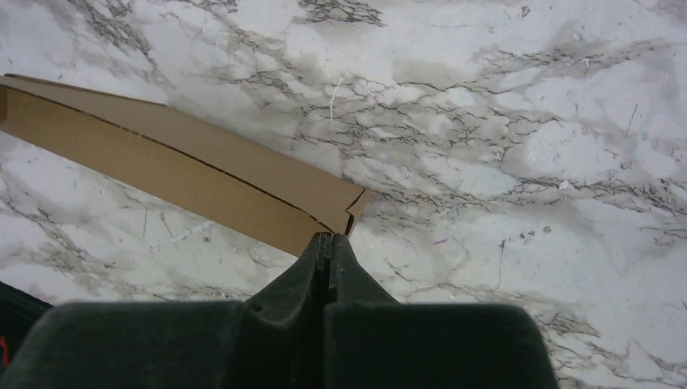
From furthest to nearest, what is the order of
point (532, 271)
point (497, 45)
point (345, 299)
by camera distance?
point (532, 271) → point (497, 45) → point (345, 299)

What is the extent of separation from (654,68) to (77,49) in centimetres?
47.3

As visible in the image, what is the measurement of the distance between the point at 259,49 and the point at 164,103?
0.102m

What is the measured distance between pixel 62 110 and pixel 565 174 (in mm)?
330

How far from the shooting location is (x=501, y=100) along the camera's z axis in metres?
0.267

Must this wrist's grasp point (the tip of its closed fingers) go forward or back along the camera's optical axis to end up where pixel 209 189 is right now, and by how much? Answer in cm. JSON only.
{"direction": "forward", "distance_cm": 2.9}

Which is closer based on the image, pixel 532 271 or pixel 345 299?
pixel 345 299

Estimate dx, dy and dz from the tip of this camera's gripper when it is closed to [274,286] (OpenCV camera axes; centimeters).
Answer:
(-1.3, 0.4, -5.9)

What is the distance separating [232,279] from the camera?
33.6 cm

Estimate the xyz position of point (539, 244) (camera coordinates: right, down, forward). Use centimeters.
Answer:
(15.7, 3.9, 28.2)

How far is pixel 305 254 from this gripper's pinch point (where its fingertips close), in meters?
0.035

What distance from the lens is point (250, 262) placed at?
0.329 meters

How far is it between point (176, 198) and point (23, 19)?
0.301m

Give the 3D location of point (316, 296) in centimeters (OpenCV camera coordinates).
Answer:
(-0.7, 2.4, 8.3)

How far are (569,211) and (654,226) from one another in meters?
0.062

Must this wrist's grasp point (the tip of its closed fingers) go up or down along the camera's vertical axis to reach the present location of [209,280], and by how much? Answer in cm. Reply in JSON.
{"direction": "down", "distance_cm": 6.3}

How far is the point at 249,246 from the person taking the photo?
326 millimetres

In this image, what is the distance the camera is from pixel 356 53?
0.279 meters

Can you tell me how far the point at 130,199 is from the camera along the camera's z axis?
33.9 centimetres

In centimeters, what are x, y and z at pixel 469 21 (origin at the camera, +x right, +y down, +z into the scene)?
(9.3, -13.1, 26.1)

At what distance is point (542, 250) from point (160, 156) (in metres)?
0.282

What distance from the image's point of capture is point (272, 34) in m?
0.287

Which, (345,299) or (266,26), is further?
(266,26)

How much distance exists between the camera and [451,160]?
0.924ft

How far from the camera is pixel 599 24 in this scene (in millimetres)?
247

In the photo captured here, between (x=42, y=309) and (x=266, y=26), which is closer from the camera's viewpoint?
(x=266, y=26)

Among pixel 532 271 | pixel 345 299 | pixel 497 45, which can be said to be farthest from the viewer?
pixel 532 271
